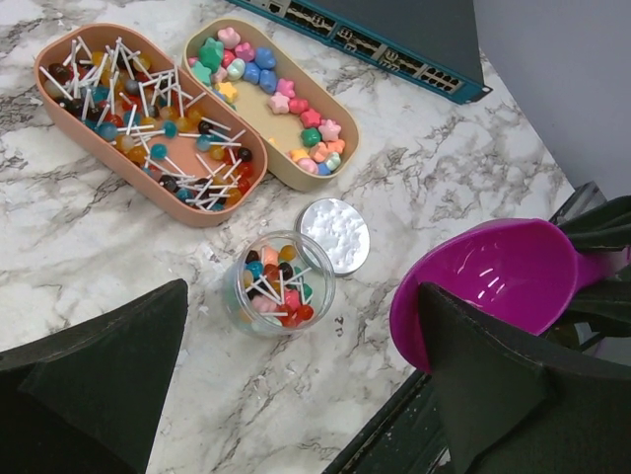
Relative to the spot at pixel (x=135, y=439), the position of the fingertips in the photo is higher.
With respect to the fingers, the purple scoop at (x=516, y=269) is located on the right.
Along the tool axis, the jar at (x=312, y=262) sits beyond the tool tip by 14 centimetres.
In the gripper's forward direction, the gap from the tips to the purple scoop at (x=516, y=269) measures 3 centimetres.
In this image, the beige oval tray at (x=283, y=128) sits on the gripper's left.
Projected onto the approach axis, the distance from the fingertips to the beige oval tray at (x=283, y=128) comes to 28 centimetres.
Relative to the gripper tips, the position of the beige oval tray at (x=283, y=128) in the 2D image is higher.
